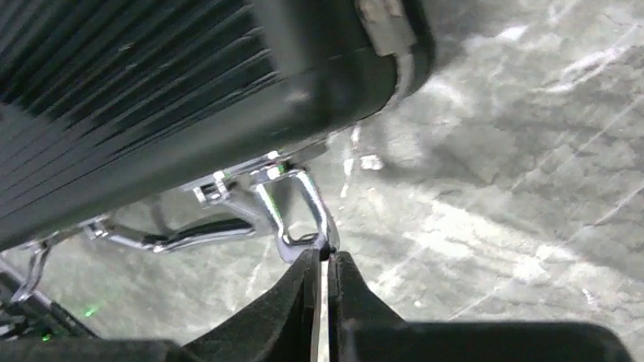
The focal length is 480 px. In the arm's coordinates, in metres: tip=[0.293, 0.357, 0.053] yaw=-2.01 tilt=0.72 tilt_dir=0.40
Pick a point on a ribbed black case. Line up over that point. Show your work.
Ribbed black case: pixel (166, 56)
Spot straight below the gripper: (389, 212)
Offset right in the image ≈ -0.033 m
Offset up in the image ≈ 0.062 m
Image right, in the arm's axes = (cos(yaw), sin(yaw)) = (cos(-2.01), sin(-2.01)) = (-0.425, -0.905)
Image up, in the arm's axes = (-sin(yaw), cos(yaw)) = (0.905, -0.425)
Move = offset right × image right + offset up × image up = -0.033 × (-0.425, -0.905) + 0.062 × (0.905, -0.425) = (0.070, 0.004) m
New position = tip + move = (0.293, 0.357) + (0.070, 0.004) = (0.363, 0.361) m
Length of the move = √(0.070² + 0.004²) = 0.070 m
Lined up already (within 0.02 m)? 0.070 ≥ 0.02, so no
